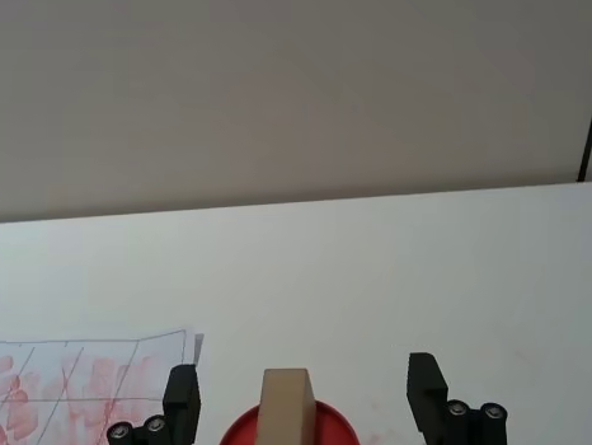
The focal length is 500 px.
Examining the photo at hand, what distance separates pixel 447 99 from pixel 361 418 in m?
0.199

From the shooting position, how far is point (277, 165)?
0.357 metres

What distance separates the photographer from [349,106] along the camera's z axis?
0.325 metres

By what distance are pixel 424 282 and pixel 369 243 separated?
0.046 metres

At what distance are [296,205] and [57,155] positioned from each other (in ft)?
0.589

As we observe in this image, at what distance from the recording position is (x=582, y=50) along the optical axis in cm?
29.2

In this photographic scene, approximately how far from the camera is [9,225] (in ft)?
1.279

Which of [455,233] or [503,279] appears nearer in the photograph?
[503,279]

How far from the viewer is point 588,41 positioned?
0.289 meters

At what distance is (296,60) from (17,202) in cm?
25.3

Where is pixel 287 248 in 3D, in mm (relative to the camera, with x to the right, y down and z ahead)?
(-6, 17, 329)

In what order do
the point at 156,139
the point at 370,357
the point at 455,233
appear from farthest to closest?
1. the point at 156,139
2. the point at 455,233
3. the point at 370,357

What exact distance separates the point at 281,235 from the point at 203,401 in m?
0.123

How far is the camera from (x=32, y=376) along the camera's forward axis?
278mm

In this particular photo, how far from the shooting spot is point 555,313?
0.889 ft

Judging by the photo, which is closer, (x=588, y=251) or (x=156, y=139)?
(x=588, y=251)

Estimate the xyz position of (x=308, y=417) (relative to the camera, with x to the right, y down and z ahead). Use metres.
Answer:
(0.005, 0.080, 0.202)

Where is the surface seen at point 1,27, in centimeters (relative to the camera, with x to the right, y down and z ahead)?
(-18.2, -12.1, 31.1)

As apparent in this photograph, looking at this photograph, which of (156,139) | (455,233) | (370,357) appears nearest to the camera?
(370,357)

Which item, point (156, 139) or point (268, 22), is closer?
point (268, 22)

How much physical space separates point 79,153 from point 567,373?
33.9 cm

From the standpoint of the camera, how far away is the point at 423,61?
0.304m

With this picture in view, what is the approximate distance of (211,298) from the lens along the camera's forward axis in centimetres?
30.6
